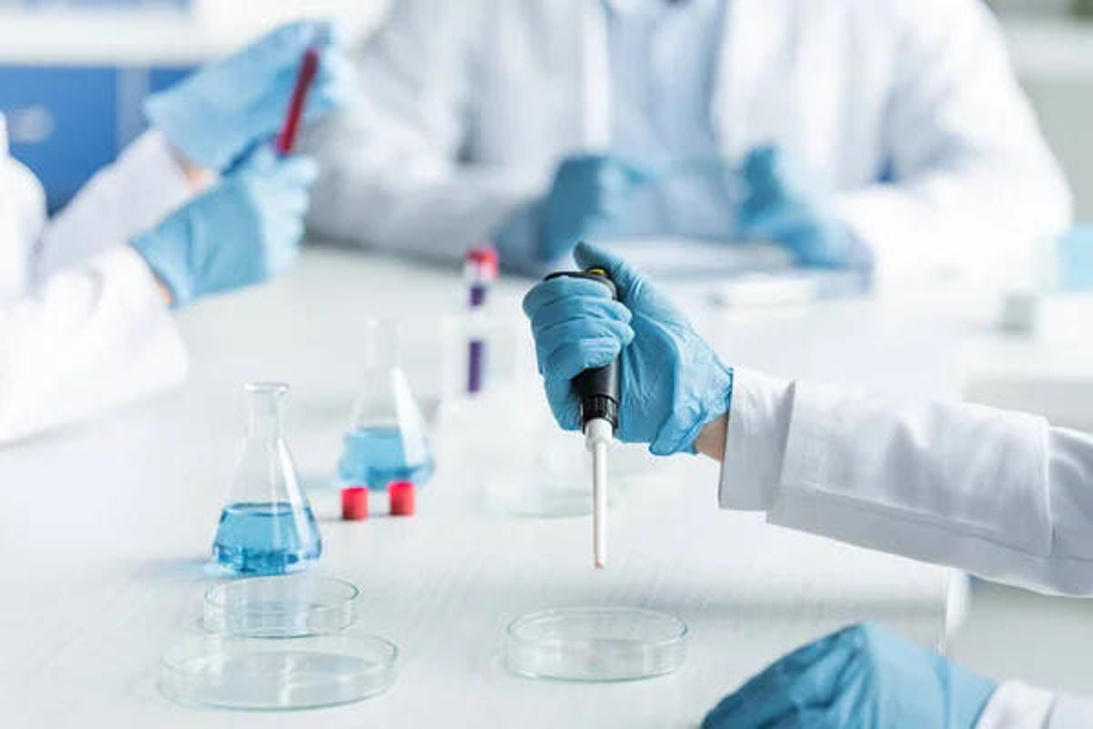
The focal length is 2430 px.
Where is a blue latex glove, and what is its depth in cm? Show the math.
Position in the image: (643, 347)
Opposite edges: (541, 283), (709, 421)
Span in the image = sqrt((709 - 541)^2 + (421 - 283)^2) = 217 px
True span ≈ 14.7 cm
Depth = focal length * true span / span in the image = 2430 * 14.7 / 217 = 164.6 cm
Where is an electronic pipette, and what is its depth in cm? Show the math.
Position in the image: (598, 421)
Opposite edges: (594, 268), (602, 567)
Span in the image = sqrt((602 - 594)^2 + (567 - 268)^2) = 299 px
True span ≈ 19.5 cm
Depth = focal length * true span / span in the image = 2430 * 19.5 / 299 = 158.5 cm
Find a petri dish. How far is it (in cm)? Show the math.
Position in the image: (277, 669)
Opposite edges: (161, 673), (396, 666)
Span in the image = sqrt((396 - 161)^2 + (673 - 666)^2) = 235 px
True span ≈ 14.0 cm
Depth = focal length * true span / span in the image = 2430 * 14.0 / 235 = 144.8 cm
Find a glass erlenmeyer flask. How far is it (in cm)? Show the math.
Position in the image: (266, 498)
Opposite edges: (263, 383), (266, 573)
Span in the image = sqrt((266 - 263)^2 + (573 - 383)^2) = 190 px
True span ≈ 12.8 cm
Depth = focal length * true span / span in the image = 2430 * 12.8 / 190 = 163.7 cm
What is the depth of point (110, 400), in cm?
205.4
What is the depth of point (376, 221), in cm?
309.9
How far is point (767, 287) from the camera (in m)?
2.585
